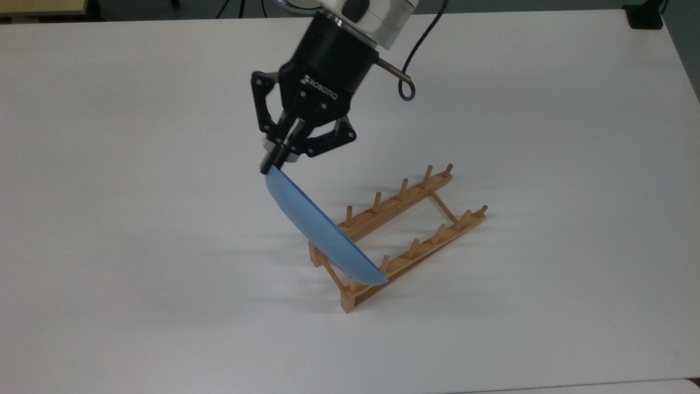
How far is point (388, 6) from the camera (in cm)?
44.6
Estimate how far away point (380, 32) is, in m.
0.461
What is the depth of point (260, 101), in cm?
49.8
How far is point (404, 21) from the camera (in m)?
0.479
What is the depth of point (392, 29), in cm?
46.7
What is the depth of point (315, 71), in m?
0.475
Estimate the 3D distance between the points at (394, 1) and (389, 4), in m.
0.008
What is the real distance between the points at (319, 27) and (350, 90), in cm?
6.7
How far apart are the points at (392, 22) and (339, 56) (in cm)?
6.0
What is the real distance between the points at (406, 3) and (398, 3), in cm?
1.1
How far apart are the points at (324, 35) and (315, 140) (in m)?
0.122
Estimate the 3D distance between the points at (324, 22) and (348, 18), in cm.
2.3
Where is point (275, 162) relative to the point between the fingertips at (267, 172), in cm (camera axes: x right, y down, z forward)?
1.0, -1.1, -0.3
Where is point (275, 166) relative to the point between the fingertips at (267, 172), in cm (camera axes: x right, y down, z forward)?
1.1, -0.6, -1.0
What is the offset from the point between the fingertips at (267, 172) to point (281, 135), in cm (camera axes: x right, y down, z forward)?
2.0, -3.8, -2.8
